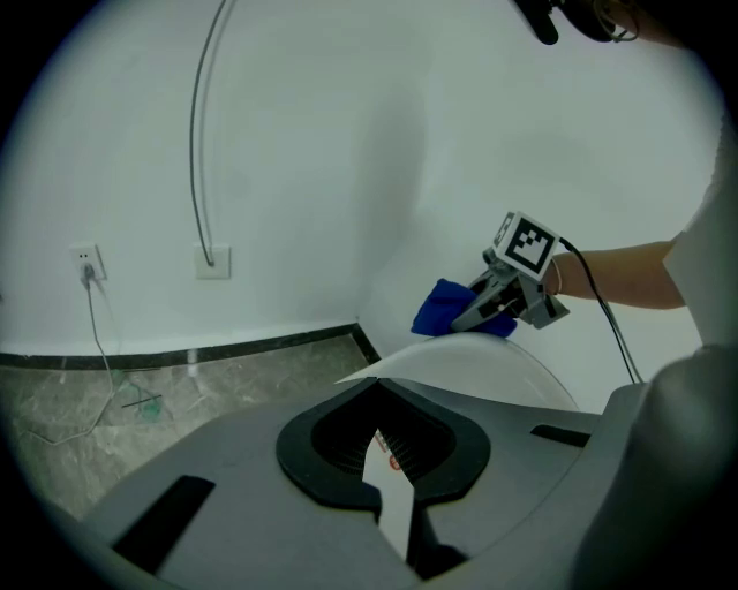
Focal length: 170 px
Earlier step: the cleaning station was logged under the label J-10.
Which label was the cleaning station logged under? The cleaning station was logged under J-10.
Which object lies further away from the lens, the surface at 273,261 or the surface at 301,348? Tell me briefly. My answer is the surface at 301,348.
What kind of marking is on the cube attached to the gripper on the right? It has a black and white square pattern, like a printed marker tag.
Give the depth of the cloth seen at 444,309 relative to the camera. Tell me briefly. That's 0.263m.
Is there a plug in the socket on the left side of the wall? Yes, there is.
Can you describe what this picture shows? A wide-angle view shows a person's arm with a gripper device holding a blue cloth against a rounded white surface, near white walls and a grey marbled floor.
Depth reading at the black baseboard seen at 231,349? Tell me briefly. Somewhere near 0.526m.
